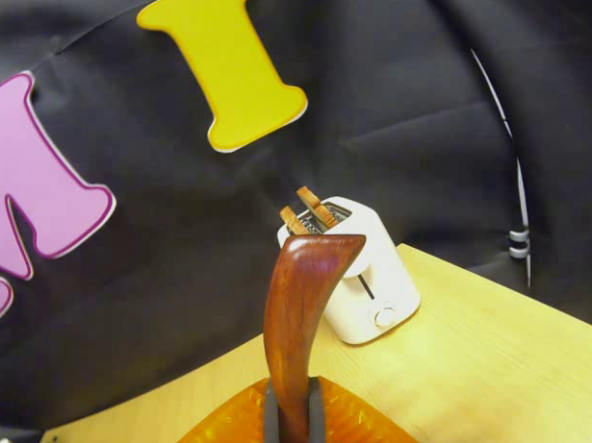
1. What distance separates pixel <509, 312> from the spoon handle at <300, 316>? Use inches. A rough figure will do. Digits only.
12
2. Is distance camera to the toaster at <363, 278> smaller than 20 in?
yes
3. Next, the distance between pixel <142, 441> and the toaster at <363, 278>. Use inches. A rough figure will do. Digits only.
19
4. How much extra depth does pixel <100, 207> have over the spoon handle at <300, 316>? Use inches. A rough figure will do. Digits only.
10
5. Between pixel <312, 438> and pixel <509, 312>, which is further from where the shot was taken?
pixel <509, 312>
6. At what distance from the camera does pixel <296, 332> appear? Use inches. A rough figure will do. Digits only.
4
